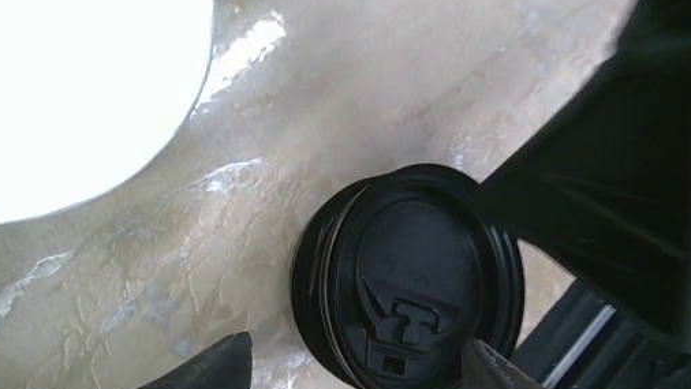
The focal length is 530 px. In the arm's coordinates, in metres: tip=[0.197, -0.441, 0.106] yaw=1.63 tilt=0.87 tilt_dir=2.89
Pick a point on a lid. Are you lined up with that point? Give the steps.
Lid: pixel (407, 287)
Where the gripper would land if lowered straight down: (318, 327)
Error right in the picture ≈ 0.038 m
Error up in the picture ≈ 0.013 m
Picture right, in the arm's axes = (cos(yaw), sin(yaw)) = (cos(1.63), sin(1.63)) = (-0.059, 0.998)
Picture up, in the arm's axes = (-sin(yaw), cos(yaw)) = (-0.998, -0.059)
Move = error right × picture right + error up × picture up = 0.038 × (-0.059, 0.998) + 0.013 × (-0.998, -0.059) = (-0.015, 0.037) m
New position = tip + move = (0.197, -0.441) + (-0.015, 0.037) = (0.182, -0.404) m
Length of the move = √((-0.015)² + 0.037²) = 0.040 m
Lined up (within 0.02 m)? 0.040 ≥ 0.02, so no
